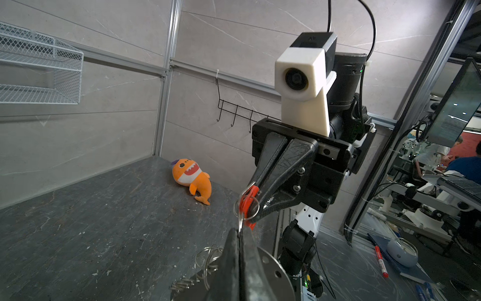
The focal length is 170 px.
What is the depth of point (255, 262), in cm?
6.7
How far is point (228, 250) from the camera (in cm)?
7.4
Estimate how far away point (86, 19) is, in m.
0.51
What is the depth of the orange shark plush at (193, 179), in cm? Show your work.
Real span ≈ 21.0 cm
Edge pixels: (174, 161), (210, 194)
Span in the image = √((210 − 174)² + (194 − 161)²) = 49 px
Depth = focal length × real span ÷ span in the image = 170 × 21.0 ÷ 49 = 72.9 cm
